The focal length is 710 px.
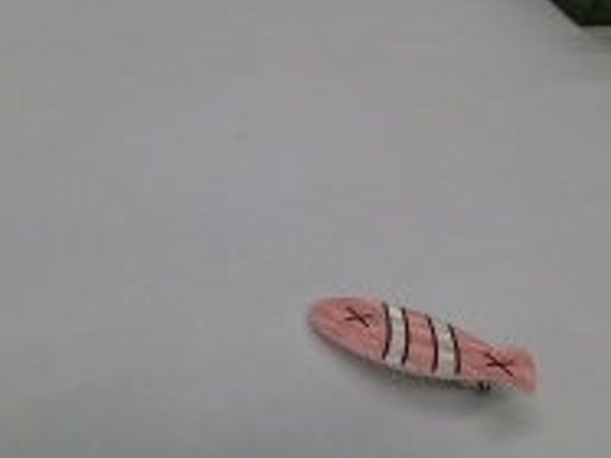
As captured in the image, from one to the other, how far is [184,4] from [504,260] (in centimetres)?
16.0

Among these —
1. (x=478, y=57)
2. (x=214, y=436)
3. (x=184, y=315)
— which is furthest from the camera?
(x=478, y=57)

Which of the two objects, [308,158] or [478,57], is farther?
[478,57]

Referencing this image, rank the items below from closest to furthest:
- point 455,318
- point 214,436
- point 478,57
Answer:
point 214,436, point 455,318, point 478,57

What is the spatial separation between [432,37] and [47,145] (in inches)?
6.92

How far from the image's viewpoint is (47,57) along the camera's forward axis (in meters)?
0.239

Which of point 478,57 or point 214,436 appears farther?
point 478,57

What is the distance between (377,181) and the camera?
0.769 feet

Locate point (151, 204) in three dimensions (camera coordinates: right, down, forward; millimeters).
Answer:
(-44, -7, 203)

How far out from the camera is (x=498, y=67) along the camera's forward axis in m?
0.305

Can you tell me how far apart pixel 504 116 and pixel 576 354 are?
11.0 cm

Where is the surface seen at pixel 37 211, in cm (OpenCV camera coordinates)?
(-7.4, -0.5, 19.2)

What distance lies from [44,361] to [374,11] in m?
0.218

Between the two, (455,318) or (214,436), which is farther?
(455,318)

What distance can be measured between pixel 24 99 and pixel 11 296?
7.8 centimetres

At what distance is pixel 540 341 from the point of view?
20.3 centimetres

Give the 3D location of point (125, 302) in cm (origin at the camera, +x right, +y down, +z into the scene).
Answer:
(-4.6, 1.9, 17.8)

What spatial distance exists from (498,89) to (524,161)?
0.142ft

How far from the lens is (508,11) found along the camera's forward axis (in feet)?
1.128

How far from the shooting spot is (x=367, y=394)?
0.177m

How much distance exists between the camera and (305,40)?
28.4 cm

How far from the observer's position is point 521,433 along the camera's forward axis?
180 mm

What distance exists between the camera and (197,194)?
0.210m
